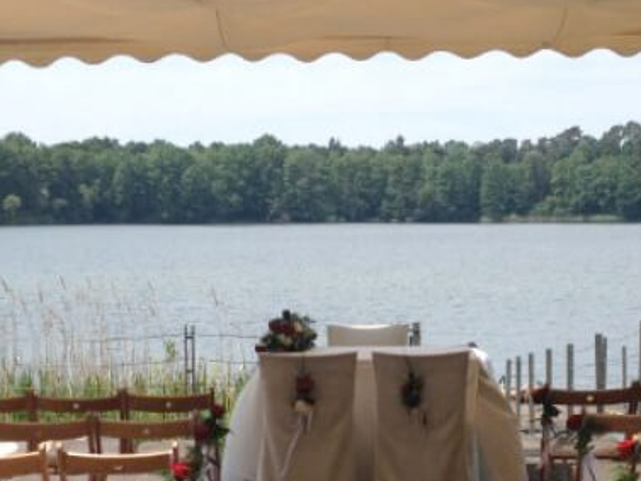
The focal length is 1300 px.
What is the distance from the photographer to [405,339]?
27.0 feet

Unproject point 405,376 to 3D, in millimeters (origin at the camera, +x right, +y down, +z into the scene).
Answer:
(434, 695, 6614)

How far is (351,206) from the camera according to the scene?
23.0m

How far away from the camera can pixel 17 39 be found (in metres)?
7.99

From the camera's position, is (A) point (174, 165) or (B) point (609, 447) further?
(A) point (174, 165)

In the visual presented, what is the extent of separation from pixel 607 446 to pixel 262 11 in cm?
285

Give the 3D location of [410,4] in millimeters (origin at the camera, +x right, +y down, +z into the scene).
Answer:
(497, -1303, 7132)

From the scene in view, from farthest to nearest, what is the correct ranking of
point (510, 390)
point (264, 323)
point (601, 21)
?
point (264, 323), point (510, 390), point (601, 21)

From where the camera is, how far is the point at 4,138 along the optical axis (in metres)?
28.2

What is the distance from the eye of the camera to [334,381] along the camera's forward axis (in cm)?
661

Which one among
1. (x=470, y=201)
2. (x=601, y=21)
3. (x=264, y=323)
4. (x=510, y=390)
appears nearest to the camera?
(x=601, y=21)

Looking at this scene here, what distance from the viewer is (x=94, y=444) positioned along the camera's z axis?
5.65m

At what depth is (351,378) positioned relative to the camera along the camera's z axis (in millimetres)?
6608

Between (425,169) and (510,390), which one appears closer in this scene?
(510,390)

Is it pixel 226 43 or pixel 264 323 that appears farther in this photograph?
pixel 264 323

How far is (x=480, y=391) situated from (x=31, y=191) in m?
21.9

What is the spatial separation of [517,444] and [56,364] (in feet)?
16.8

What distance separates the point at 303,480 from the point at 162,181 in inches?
762

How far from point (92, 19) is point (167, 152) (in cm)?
1822

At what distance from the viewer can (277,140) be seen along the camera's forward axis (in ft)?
86.9

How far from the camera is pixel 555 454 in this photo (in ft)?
20.4

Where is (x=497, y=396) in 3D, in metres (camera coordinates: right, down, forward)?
(0.96, 0.85, 7.02)

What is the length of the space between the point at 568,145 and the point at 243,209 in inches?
241
